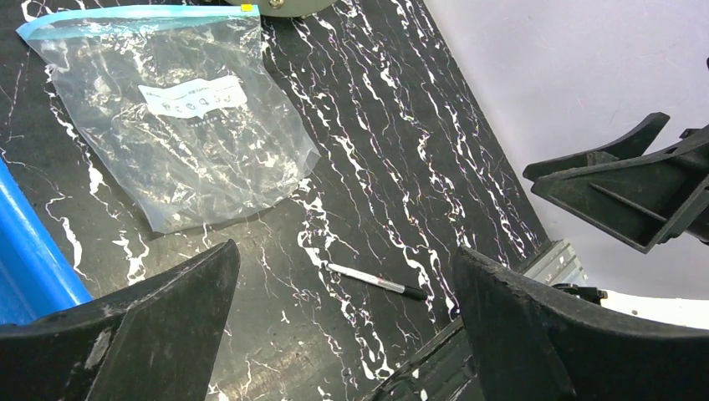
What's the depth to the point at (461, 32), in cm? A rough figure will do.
81
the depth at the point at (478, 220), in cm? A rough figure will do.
65
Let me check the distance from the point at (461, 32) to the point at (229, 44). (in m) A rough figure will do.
0.56
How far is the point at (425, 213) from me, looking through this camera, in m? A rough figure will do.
0.59
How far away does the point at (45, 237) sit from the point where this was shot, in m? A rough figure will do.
0.22
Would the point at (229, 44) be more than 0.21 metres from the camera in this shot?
yes
